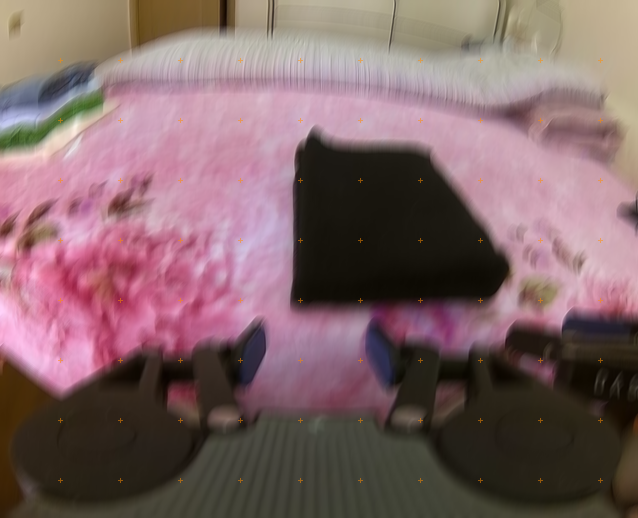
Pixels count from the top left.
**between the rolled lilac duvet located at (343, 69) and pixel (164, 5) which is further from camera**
pixel (164, 5)

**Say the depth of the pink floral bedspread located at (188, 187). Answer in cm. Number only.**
39.2

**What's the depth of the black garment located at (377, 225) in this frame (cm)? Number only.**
28.4

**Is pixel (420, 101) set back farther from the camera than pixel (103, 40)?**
No

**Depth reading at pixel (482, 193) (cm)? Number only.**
46.7

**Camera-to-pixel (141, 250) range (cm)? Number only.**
29.2

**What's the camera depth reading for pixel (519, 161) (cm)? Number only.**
63.2

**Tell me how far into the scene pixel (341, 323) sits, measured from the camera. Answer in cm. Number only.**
26.4

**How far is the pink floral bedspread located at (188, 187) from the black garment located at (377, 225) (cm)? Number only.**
26.3

